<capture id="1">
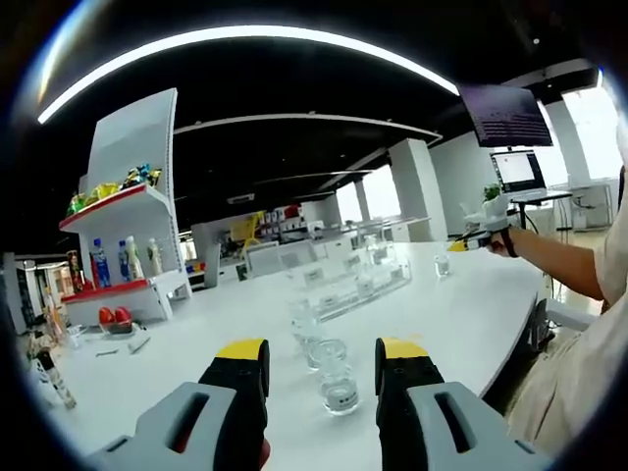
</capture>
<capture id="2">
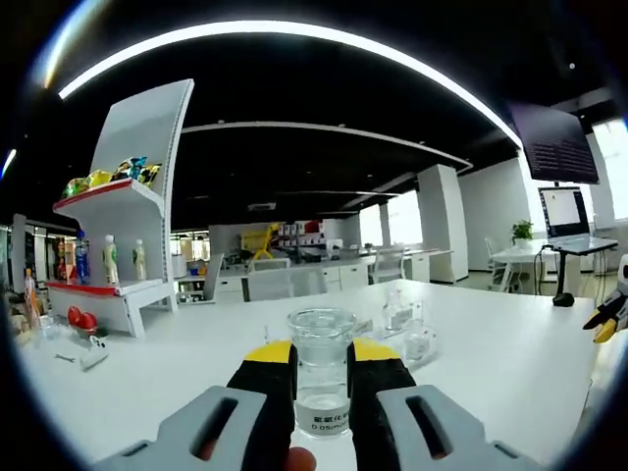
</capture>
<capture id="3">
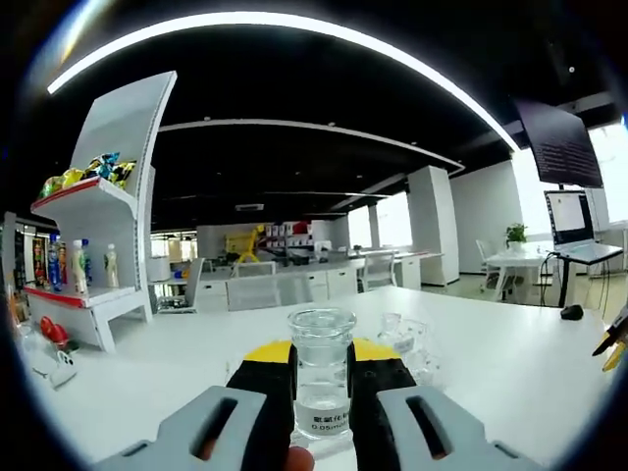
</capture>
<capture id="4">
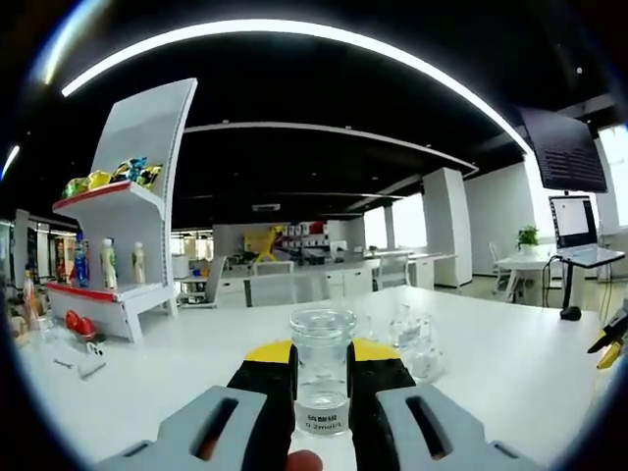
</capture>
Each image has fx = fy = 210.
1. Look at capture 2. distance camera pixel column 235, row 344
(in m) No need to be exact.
Roughly 0.5 m from the viewpoint.
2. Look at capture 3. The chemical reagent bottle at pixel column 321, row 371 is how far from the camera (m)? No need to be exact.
Depth: 0.1 m.
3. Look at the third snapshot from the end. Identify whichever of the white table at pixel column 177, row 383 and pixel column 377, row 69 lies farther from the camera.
Pixel column 377, row 69.
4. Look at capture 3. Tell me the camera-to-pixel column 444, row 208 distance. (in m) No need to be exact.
Approximately 3.8 m.
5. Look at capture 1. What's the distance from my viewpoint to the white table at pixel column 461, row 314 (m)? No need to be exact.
Roughly 0.3 m from the viewpoint.
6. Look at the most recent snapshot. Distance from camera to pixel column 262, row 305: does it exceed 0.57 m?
Yes
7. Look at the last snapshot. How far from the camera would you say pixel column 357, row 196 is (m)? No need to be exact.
Roughly 5.4 m.
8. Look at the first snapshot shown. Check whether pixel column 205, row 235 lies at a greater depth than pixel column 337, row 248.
Yes
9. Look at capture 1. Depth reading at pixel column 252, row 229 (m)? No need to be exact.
About 2.8 m from the camera.
